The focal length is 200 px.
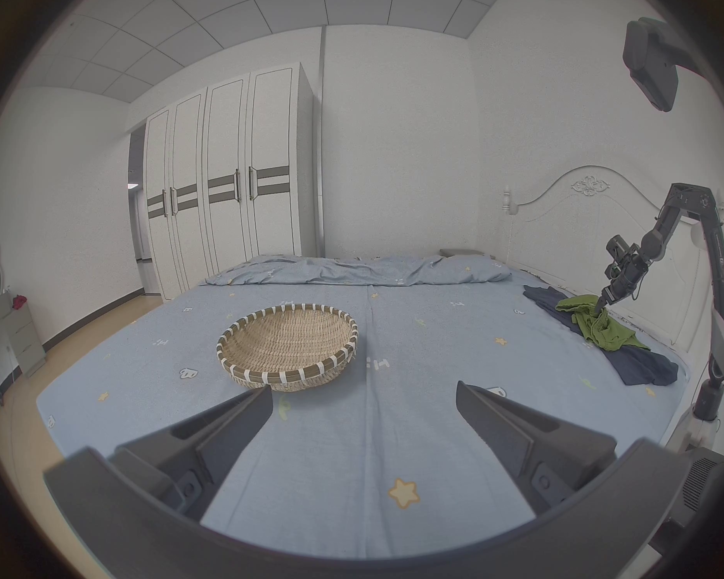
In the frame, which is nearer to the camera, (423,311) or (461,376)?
(461,376)

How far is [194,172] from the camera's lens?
1139mm

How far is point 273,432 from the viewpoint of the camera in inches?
9.46

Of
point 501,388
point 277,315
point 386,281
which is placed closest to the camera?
point 501,388

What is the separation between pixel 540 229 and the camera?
0.947 meters

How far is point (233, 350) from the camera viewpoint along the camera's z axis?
0.355 m

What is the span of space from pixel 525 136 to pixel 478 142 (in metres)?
0.758

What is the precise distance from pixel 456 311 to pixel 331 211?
1540 millimetres

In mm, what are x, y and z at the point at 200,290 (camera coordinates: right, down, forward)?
(-802, 4, 834)

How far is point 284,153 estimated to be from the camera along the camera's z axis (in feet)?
3.788

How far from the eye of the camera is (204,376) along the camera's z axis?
331 millimetres

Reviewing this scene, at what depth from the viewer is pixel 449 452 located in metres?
0.210

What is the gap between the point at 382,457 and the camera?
214mm

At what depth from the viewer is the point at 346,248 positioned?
6.245 feet

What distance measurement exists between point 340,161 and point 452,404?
194.4cm

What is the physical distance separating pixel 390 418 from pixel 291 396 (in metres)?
0.167

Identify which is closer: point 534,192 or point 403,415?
point 403,415

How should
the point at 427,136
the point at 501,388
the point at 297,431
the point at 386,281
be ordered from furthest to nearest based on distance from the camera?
1. the point at 427,136
2. the point at 386,281
3. the point at 501,388
4. the point at 297,431

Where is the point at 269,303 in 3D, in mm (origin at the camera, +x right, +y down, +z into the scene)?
(-334, 50, 692)

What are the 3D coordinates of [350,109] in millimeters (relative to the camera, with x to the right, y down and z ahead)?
(-108, -1653, 1464)

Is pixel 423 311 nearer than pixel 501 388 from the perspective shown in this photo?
No

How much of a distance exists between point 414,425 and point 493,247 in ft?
5.832

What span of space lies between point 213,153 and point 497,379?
6.470ft
